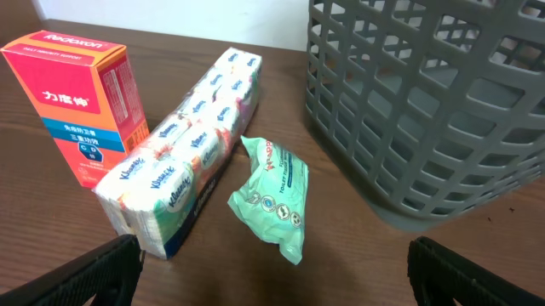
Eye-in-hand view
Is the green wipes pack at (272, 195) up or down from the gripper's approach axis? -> For pointing at the green wipes pack at (272, 195), the required vertical shift in the tool frame is down.
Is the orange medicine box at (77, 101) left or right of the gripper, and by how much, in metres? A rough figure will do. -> Best guess: 0.15 m to the left.
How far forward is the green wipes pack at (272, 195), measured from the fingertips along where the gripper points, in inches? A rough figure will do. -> That'd be 5 in.
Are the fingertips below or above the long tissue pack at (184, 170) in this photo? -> In the photo, the fingertips are below the long tissue pack at (184, 170).
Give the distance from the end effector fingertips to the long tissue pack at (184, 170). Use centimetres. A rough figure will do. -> Around 15 cm to the long tissue pack at (184, 170).
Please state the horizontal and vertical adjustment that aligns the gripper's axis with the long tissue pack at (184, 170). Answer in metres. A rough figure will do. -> Aligning the claw with the long tissue pack at (184, 170) in the gripper's frame takes 0.07 m to the left and 0.04 m down.
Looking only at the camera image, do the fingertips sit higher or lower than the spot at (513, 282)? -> The fingertips are higher in the camera image.
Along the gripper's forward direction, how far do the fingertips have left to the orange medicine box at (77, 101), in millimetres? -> The orange medicine box at (77, 101) is 130 mm ahead.
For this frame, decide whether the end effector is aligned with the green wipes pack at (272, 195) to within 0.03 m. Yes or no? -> no
